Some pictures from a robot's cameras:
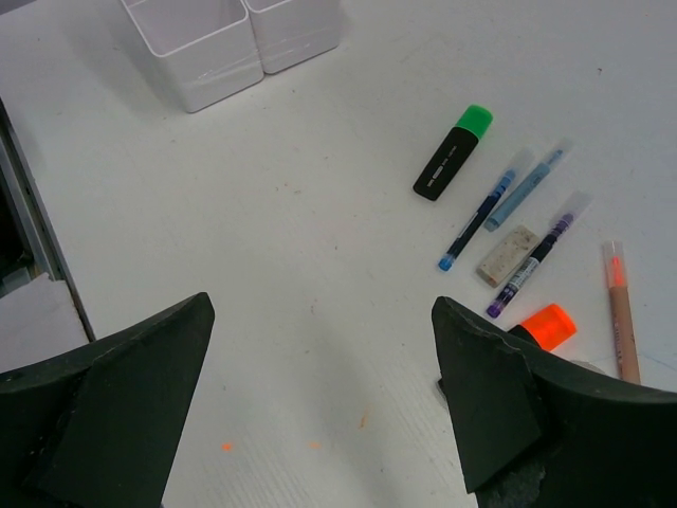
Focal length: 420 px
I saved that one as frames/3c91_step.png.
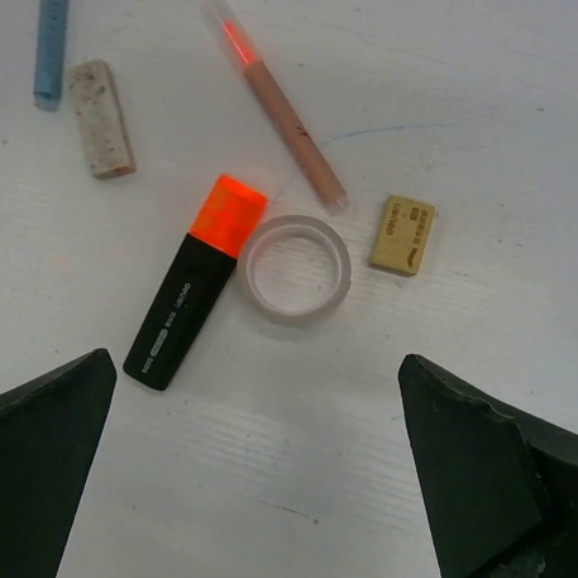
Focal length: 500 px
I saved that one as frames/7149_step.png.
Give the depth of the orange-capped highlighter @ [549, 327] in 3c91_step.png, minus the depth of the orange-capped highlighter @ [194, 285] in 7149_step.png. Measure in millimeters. 64 millimetres
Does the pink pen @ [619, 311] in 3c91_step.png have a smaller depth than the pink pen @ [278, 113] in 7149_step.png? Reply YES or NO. NO
